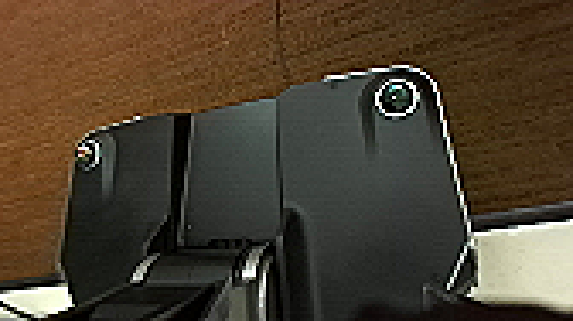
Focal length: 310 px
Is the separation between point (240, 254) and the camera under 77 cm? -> yes
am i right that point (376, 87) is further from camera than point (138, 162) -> no
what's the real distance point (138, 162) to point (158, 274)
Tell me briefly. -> Taking depth into account, point (138, 162) and point (158, 274) are 23.4 cm apart.
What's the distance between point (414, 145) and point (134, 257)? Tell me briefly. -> The estimated distance from point (134, 257) to point (414, 145) is 45.2 cm.
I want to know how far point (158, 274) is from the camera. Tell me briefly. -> From the lens, point (158, 274) is about 37.4 cm away.
